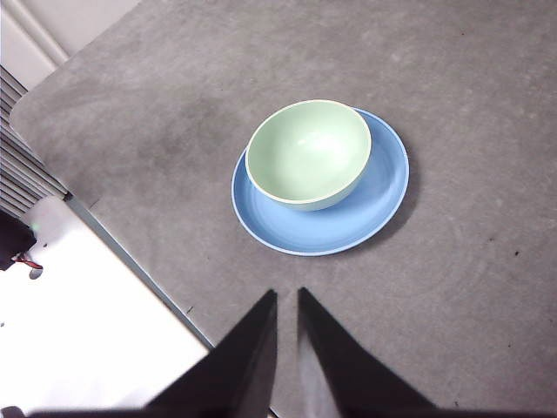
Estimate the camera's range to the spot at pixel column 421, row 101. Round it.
19in.
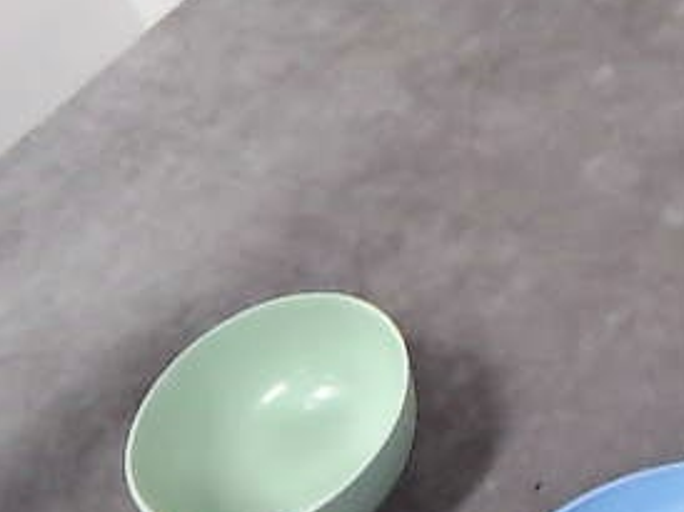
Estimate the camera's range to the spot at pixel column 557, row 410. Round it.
20in.
